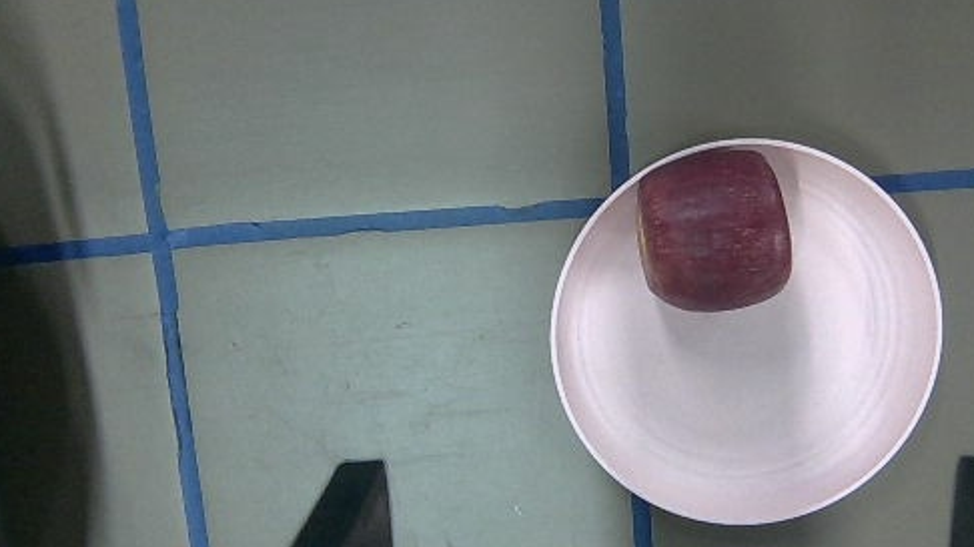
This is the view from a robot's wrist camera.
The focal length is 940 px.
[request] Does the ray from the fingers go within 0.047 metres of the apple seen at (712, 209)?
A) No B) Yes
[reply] B
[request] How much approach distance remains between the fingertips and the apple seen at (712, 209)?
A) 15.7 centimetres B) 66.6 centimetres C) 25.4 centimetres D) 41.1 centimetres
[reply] C
